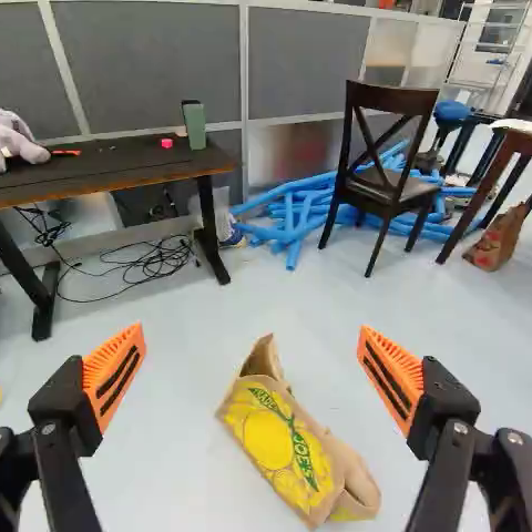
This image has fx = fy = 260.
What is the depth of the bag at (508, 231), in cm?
149.1
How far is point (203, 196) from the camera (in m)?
1.326
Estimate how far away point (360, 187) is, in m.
1.350
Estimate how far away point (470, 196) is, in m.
1.968
